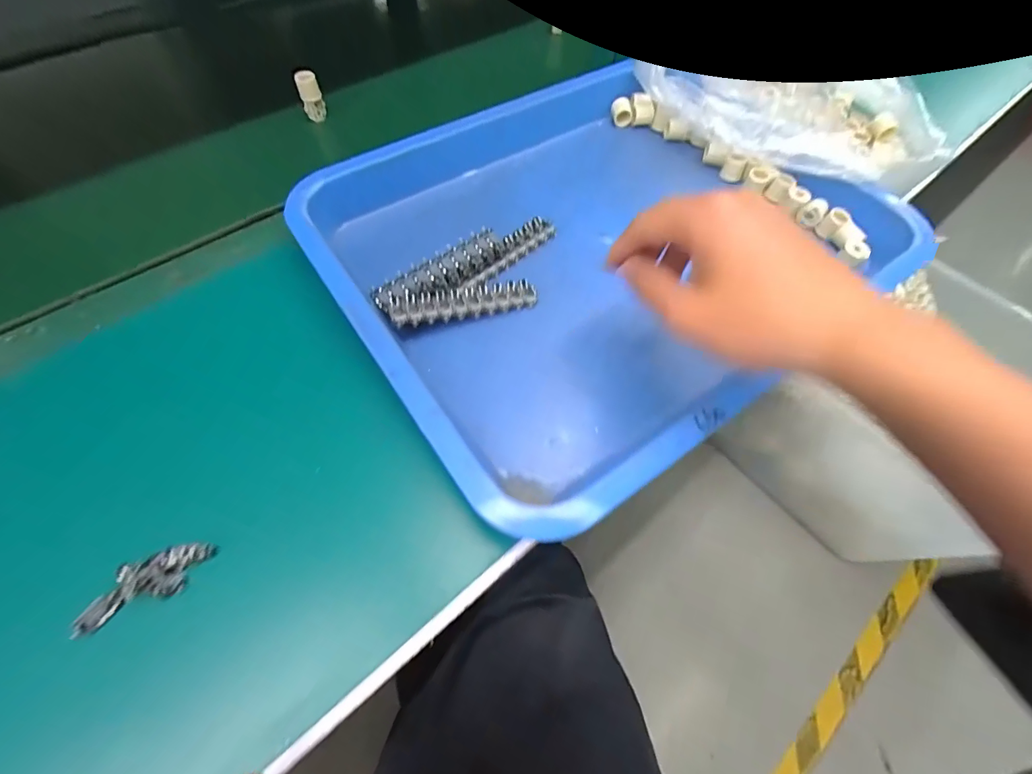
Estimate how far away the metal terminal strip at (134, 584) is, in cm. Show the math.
Edge pixels: (76, 618), (218, 551)
Real span ≈ 8.5 cm
Span in the image = √((218 - 76)² + (618 - 551)²) = 157 px
Focal length ≈ 440 px
Depth = focal length × real span / span in the image = 440 × 8.5 / 157 = 23.8 cm
